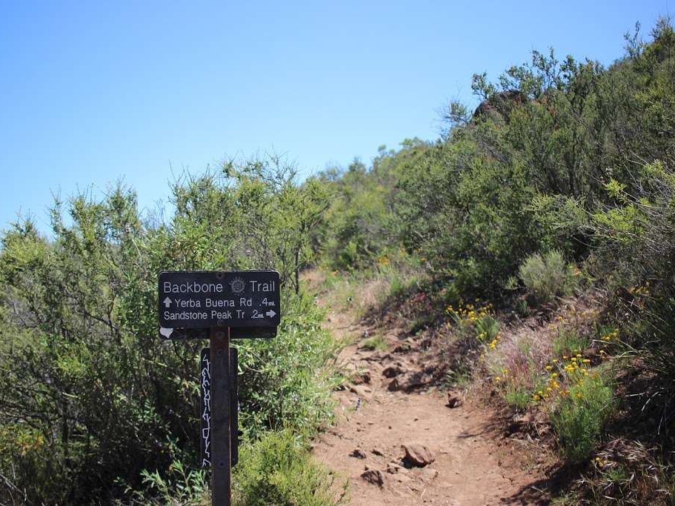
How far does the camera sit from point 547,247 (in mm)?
8618

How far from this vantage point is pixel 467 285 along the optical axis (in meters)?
9.52

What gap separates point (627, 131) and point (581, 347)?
3.70 meters

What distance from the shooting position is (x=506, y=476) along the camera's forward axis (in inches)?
198

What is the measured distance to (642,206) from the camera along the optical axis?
16.4 ft

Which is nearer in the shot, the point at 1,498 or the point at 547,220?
the point at 1,498

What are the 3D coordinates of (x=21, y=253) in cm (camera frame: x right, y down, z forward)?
(-294, 1, 526)

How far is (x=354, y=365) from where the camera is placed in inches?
334

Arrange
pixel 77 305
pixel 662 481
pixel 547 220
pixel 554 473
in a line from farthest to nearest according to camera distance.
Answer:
pixel 547 220
pixel 77 305
pixel 554 473
pixel 662 481

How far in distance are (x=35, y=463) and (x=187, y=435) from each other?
1.52m

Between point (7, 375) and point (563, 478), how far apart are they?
17.6 ft

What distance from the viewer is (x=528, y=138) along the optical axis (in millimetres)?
9280

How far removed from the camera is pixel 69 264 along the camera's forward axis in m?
5.44

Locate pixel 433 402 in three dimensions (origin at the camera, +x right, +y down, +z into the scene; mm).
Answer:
(1182, 1839, 7073)

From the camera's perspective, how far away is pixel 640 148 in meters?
7.56

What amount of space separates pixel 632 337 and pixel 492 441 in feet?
5.45

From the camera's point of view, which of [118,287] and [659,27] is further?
[659,27]

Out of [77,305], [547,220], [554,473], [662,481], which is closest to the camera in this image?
[662,481]

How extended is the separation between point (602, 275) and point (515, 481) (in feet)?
10.5

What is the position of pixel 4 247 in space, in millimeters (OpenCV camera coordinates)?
(-3518, -63, 5951)

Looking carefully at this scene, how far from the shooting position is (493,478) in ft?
16.6

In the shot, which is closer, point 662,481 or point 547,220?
point 662,481

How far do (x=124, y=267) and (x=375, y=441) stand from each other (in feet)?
10.1
